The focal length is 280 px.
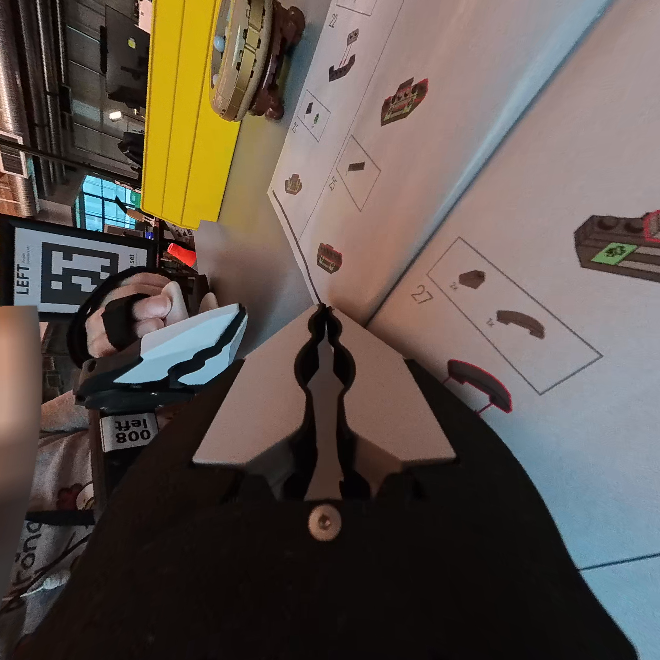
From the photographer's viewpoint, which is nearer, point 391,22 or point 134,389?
point 391,22

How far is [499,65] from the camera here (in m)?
0.084

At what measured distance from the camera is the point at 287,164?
0.229 m

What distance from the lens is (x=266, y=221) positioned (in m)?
0.265

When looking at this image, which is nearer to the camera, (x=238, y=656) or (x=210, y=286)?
(x=238, y=656)

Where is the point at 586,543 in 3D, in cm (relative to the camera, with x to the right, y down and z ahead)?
(6.2, 5.2, 6.7)

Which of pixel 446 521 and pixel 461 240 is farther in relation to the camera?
pixel 461 240

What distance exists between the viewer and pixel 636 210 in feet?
0.207

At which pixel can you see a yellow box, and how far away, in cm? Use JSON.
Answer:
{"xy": [185, 107], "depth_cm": 32.7}

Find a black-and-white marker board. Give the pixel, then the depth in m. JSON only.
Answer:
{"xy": [78, 267], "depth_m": 0.727}

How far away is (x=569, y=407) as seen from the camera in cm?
7.1

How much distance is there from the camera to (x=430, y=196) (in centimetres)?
10.3

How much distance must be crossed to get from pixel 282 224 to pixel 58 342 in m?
5.582

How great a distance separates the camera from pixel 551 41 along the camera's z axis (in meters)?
0.075

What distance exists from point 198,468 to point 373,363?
0.058 m

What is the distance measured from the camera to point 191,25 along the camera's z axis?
28.3 cm

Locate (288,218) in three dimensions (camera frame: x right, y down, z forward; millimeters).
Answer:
(-33, -89, 221)

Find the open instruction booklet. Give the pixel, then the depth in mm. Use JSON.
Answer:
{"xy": [464, 161], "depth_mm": 93}

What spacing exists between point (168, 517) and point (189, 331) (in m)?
0.121

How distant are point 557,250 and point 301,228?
15.6 cm
